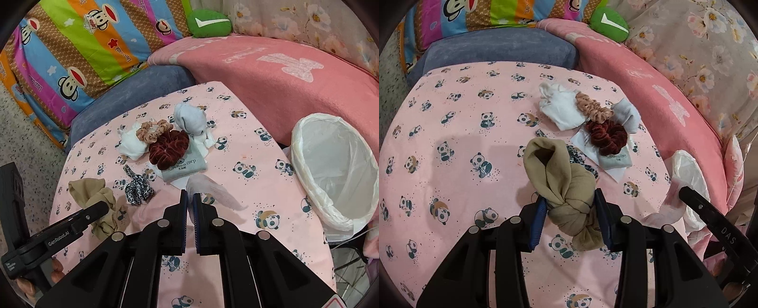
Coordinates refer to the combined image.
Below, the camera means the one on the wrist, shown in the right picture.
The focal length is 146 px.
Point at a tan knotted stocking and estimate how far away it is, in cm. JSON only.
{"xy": [558, 179], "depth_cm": 10.6}
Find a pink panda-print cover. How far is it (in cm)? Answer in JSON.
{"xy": [461, 141], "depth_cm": 17.3}
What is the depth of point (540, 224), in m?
0.08
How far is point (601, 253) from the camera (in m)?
0.16
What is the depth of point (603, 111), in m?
0.23
